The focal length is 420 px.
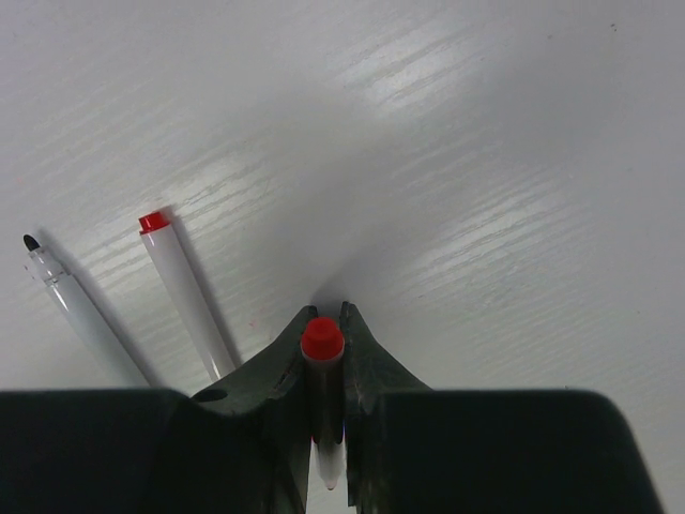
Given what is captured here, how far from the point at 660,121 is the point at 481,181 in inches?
2.45

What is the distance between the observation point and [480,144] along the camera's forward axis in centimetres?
13.7

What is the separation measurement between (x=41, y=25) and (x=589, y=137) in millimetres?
172

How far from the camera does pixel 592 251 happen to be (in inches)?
5.90

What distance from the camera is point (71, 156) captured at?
0.431 feet

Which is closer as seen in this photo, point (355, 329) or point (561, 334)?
point (355, 329)

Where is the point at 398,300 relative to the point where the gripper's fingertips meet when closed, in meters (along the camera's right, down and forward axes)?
(0.024, -0.005, 0.002)

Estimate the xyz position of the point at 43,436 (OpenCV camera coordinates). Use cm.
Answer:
(-2.4, 1.4, 3.3)

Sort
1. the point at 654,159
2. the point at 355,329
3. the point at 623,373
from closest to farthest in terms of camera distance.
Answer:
the point at 355,329
the point at 654,159
the point at 623,373

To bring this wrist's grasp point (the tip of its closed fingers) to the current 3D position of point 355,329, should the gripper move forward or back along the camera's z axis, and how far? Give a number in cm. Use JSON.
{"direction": "back", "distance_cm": 3.3}

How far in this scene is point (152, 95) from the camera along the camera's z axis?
12.8cm

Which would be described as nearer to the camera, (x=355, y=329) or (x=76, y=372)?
(x=355, y=329)

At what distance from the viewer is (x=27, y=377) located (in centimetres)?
15.2

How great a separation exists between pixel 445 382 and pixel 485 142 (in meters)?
0.089

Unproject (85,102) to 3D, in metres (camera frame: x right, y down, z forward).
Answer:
(-0.079, -0.048, 0.127)

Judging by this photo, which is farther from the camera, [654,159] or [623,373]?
[623,373]

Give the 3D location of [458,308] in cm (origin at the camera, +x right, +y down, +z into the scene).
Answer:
(4.1, 1.8, 15.3)

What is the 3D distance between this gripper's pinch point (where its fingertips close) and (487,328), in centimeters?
5.9

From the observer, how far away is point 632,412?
0.171m

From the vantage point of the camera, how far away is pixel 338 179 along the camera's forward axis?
0.452 ft

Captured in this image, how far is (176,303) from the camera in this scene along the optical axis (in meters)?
0.144

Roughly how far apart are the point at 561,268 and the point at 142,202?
146mm

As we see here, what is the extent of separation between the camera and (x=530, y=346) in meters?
0.160

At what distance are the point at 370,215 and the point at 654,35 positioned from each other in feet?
0.342

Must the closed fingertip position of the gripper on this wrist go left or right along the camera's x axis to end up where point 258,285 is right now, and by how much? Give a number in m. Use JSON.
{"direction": "left", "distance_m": 0.025}

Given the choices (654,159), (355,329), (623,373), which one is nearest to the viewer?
(355,329)

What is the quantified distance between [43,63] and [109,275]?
0.067 metres
